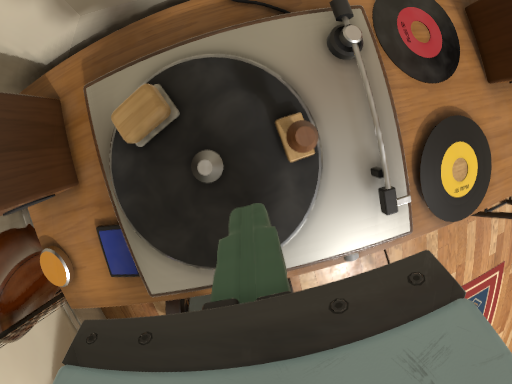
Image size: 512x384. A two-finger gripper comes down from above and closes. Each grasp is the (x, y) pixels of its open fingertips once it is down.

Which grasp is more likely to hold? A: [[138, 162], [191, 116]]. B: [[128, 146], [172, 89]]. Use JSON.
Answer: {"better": "B", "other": "slips"}

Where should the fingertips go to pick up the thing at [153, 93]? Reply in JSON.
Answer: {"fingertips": [[133, 84], [164, 148]]}

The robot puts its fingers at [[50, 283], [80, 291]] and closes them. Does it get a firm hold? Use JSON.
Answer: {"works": false, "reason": "slips"}

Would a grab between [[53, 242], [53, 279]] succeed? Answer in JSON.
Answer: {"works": true}

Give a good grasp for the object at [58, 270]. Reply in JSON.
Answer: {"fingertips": [[46, 244], [72, 284]]}

